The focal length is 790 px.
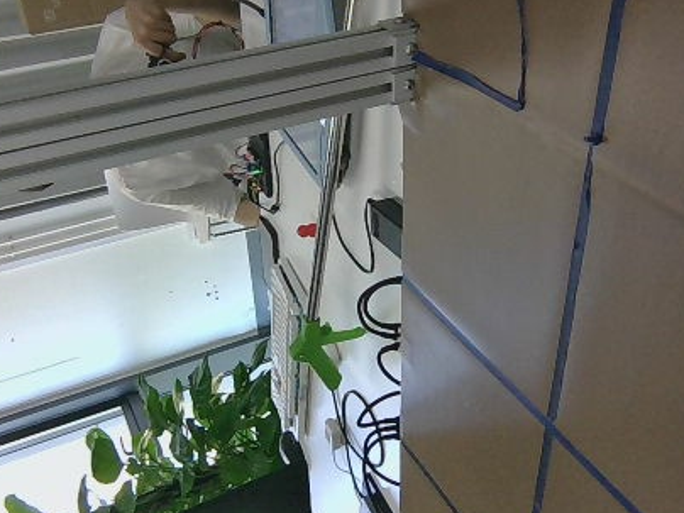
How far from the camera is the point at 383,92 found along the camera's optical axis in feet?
2.155

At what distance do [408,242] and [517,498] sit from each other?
0.260 metres

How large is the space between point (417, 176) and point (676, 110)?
0.315 meters

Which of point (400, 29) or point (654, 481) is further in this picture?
point (400, 29)

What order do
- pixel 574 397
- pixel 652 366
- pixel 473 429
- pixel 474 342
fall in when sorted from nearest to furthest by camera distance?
pixel 652 366 < pixel 574 397 < pixel 474 342 < pixel 473 429

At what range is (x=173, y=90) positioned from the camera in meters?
0.578

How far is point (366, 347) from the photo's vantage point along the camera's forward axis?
1185 millimetres

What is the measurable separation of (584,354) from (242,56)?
1.101ft

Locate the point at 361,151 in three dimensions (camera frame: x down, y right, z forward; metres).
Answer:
(-0.133, 0.025, 1.002)

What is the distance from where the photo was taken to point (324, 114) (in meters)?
0.644

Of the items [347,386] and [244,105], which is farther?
[347,386]

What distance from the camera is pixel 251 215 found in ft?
5.998

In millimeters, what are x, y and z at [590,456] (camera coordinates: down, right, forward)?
(152, 189, 601)

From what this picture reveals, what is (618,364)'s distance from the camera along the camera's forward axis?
0.539 m

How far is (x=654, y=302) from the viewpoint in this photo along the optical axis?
1.611ft

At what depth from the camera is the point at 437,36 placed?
2.068 ft

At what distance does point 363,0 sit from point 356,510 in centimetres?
94.9

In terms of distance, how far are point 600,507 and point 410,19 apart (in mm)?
415

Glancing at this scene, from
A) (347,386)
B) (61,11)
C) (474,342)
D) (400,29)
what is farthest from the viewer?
(61,11)

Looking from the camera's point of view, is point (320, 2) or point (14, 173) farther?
point (320, 2)

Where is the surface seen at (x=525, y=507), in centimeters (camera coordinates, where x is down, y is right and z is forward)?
(22.7, 16.7, 71.6)

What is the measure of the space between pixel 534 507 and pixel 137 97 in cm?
48.2

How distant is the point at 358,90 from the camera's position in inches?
25.39
